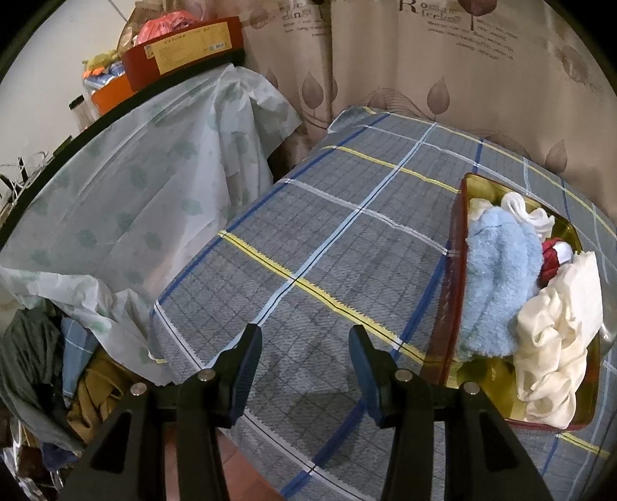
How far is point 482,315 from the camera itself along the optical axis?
0.375 ft

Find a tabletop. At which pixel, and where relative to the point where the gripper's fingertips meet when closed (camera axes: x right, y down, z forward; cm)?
(328, 247), offset (2.3, -5.2, 9.3)

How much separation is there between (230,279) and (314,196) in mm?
137

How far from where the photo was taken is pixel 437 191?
0.841 feet

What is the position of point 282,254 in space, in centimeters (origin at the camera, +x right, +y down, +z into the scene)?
(-2.1, -1.0, 22.5)

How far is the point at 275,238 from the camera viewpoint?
0.783 feet

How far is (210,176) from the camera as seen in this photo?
574 millimetres

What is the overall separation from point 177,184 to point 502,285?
682 mm

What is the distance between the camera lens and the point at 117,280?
512 mm

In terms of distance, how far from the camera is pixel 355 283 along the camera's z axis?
19.8 cm

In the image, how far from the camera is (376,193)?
0.863ft

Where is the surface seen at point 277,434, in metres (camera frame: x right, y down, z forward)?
(-0.018, 0.112, 0.128)

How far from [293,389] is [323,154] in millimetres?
315

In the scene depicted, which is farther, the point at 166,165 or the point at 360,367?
the point at 166,165

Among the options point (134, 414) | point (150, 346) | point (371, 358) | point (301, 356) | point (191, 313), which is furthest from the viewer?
point (150, 346)

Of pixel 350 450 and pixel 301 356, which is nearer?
pixel 350 450

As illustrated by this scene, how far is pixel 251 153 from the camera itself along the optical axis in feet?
2.174

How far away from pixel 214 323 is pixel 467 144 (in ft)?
1.611
